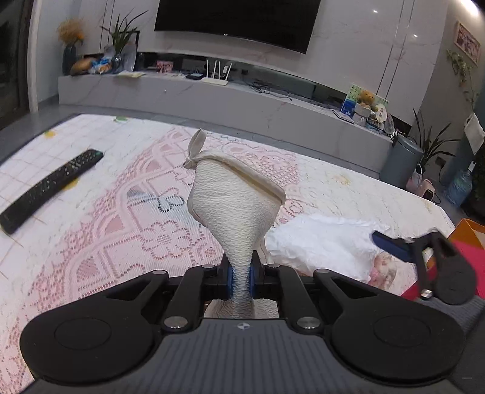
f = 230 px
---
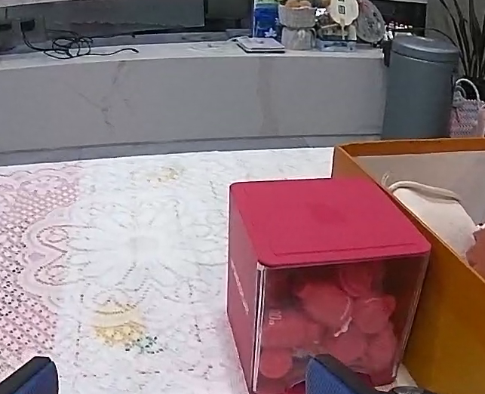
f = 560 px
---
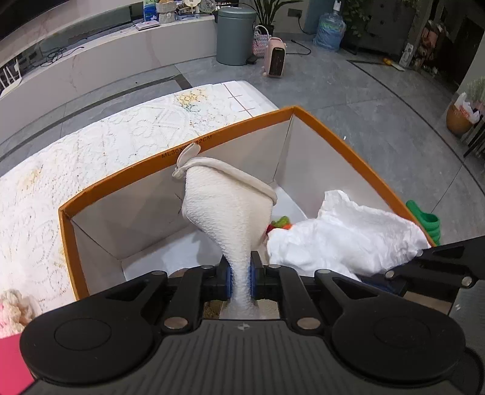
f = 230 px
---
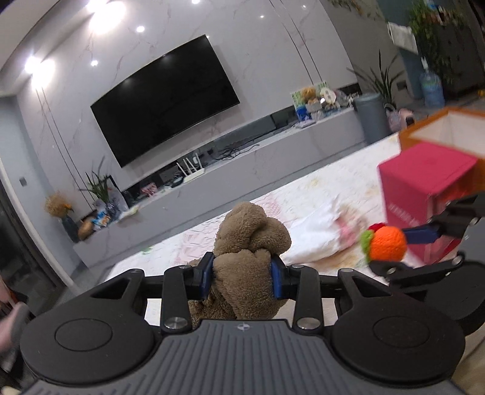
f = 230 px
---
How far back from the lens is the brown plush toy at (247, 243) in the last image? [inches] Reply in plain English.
The camera is 5.2 in from the brown plush toy at (247, 243) in the last image.

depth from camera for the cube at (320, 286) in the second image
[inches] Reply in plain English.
Around 13.4 in.

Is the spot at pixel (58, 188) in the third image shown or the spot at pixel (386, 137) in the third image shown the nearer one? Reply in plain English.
That would be the spot at pixel (58, 188) in the third image shown.

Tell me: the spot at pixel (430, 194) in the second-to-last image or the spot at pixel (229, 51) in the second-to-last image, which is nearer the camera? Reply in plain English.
The spot at pixel (430, 194) in the second-to-last image, by the look of it.

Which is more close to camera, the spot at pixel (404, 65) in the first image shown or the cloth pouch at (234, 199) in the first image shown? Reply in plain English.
The cloth pouch at (234, 199) in the first image shown, I think.

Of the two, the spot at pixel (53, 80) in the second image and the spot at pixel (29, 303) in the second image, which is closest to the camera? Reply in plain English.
I'd say the spot at pixel (29, 303) in the second image.

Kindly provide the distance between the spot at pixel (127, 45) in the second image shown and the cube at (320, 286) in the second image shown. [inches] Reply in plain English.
I'd say 67.6 in.

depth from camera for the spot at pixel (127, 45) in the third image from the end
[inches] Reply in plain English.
Roughly 74.5 in.

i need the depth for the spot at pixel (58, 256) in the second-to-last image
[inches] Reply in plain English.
Maybe 7.7 in.

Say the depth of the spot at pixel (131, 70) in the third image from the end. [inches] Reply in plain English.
Somewhere near 69.2 in.

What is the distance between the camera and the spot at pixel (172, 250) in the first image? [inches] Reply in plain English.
9.3 in.

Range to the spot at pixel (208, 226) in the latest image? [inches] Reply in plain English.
About 24.2 in from the camera.

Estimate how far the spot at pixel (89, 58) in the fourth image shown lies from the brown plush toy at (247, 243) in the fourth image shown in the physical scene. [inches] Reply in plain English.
Roughly 93.1 in in a straight line.

